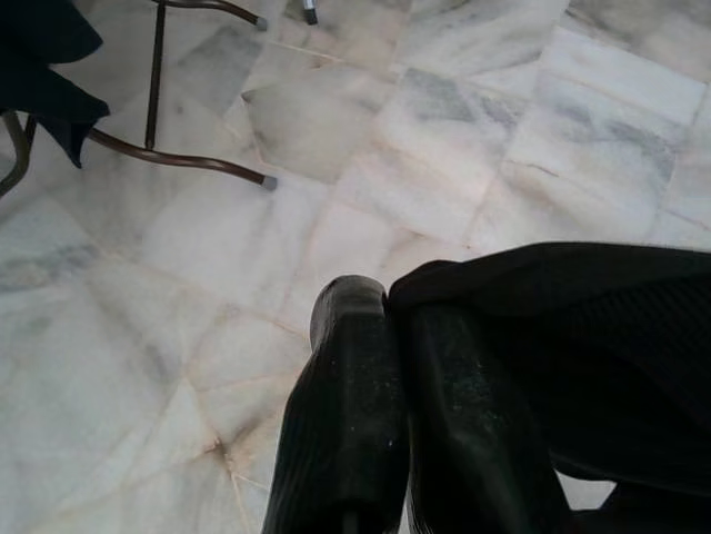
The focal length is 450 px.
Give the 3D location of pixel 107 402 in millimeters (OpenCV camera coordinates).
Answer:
(-447, 242, 780)

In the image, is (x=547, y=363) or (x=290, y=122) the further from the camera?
(x=290, y=122)

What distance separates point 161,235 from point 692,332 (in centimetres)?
92.2

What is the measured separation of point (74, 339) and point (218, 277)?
296mm

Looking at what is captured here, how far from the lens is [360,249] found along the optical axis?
80.3cm

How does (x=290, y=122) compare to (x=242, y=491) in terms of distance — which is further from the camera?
(x=290, y=122)

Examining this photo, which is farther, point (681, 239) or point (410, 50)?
point (410, 50)

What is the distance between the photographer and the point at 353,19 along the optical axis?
40.69 inches

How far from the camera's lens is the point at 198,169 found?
91.8 centimetres

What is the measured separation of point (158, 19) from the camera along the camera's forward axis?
90.8 cm

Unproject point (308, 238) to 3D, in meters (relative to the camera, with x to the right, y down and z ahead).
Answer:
(-0.098, -0.048, 0.823)

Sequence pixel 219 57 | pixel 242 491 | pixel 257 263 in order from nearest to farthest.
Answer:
pixel 242 491, pixel 257 263, pixel 219 57

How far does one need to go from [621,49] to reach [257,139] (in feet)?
2.50

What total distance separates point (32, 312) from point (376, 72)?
2.763 feet

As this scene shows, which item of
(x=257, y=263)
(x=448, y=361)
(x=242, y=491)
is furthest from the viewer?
(x=257, y=263)

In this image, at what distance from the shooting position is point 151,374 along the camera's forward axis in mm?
780

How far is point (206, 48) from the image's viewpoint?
1062 mm

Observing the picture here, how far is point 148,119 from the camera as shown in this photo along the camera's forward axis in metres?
0.89

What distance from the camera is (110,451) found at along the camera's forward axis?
2.459 ft

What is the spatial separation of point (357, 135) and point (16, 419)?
0.82 metres

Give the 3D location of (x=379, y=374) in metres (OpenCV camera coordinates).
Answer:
(0.002, 0.015, 0.060)

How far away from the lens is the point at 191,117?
0.97m

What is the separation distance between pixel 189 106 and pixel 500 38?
2.268ft
